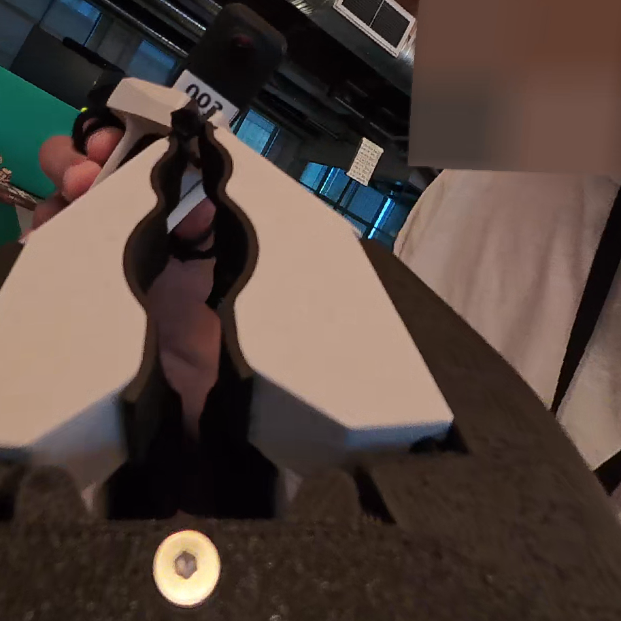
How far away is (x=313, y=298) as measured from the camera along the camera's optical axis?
0.087 meters

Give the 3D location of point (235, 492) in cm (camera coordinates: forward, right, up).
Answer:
(37.0, -5.2, -10.5)

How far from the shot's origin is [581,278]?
346 millimetres

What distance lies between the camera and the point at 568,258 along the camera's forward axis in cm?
35.3

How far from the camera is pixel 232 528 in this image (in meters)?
0.058

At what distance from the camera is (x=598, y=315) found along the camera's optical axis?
33.2 cm

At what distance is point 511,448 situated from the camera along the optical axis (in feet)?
0.246

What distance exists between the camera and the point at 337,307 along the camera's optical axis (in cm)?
8.7

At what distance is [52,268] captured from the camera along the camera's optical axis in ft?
0.271

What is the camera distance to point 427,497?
69 millimetres
